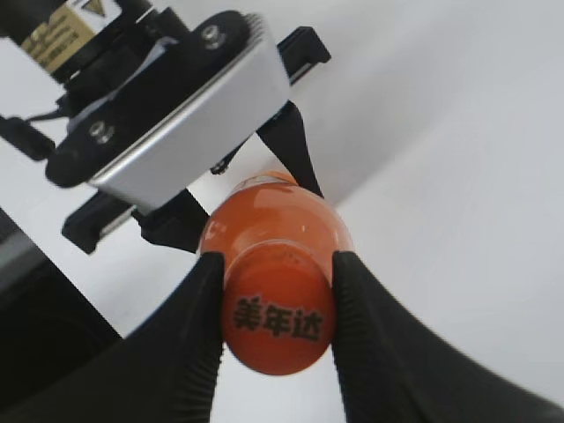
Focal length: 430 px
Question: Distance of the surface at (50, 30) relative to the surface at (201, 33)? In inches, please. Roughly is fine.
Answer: 3 inches

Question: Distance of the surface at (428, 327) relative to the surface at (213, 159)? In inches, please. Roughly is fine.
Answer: 11 inches

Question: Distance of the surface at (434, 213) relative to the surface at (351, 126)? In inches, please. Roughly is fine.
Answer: 4 inches

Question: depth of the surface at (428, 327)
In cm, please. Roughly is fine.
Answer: 35 centimeters

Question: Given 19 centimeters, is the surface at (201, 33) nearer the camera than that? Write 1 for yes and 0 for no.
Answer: 1

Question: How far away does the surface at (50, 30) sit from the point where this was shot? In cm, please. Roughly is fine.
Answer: 17 centimeters

